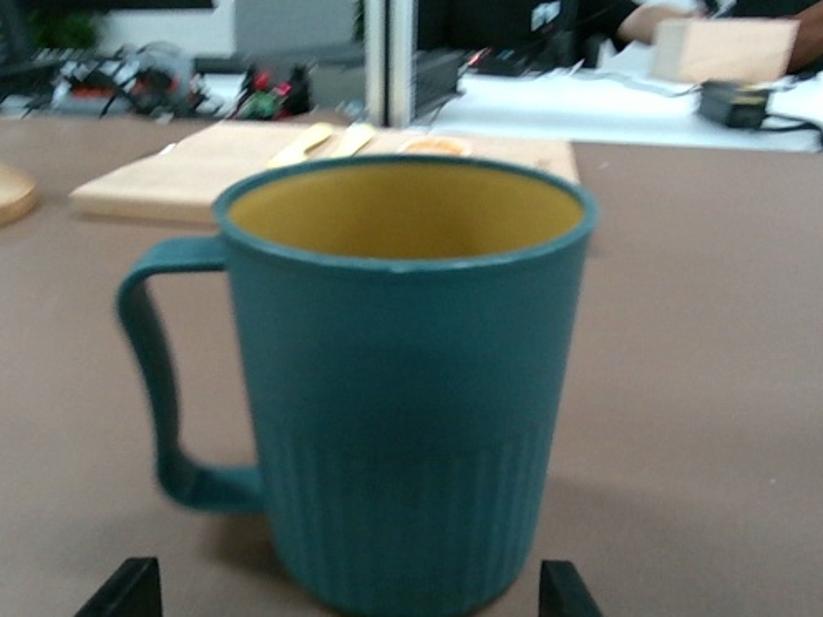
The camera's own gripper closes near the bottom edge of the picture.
Need depth of the cup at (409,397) from the camera. No need to be exact. Tell me briefly. Answer: The cup lies at roughly 12 cm from the camera.
Would the gripper have to move left or right to meet the cup? Use a full sentence. Answer: From the hand's current position, the cup is to the right.
